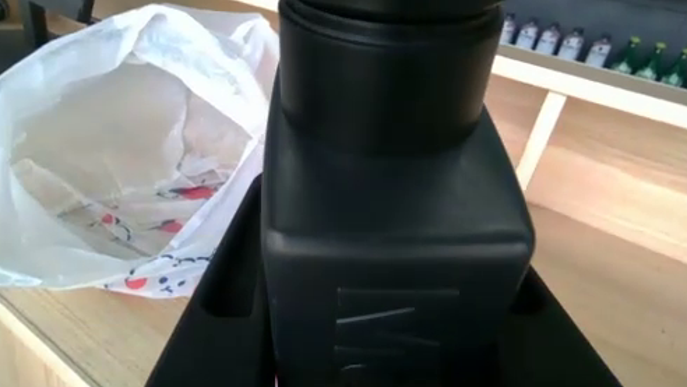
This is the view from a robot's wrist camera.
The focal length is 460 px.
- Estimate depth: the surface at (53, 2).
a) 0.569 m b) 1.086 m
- a) 0.569 m
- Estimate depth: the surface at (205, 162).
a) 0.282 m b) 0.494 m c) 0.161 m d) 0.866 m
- b) 0.494 m
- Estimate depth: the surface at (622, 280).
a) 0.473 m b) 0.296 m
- a) 0.473 m
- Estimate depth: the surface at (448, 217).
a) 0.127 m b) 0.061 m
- b) 0.061 m
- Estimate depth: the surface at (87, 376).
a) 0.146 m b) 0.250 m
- b) 0.250 m
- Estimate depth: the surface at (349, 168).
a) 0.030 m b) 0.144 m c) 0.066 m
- c) 0.066 m
